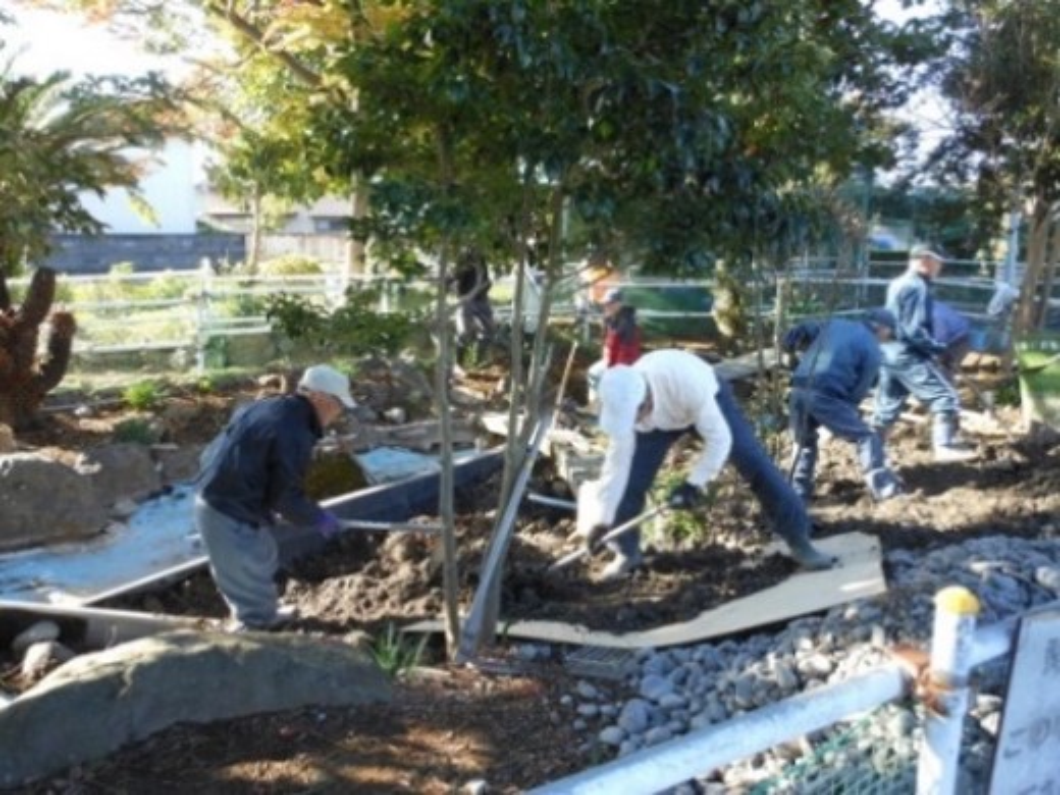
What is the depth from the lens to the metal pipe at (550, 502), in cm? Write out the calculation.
Edge pixels: (526, 496), (576, 507)
Physical size across the view ≈ 33.6 cm
Apparent size = √((576 − 526)² + (507 − 496)²) = 51 px
Focal length ≈ 1200 px
Distance from the camera = focal length × physical size ÷ apparent size = 1200 × 33.6 ÷ 51 = 790.6 cm
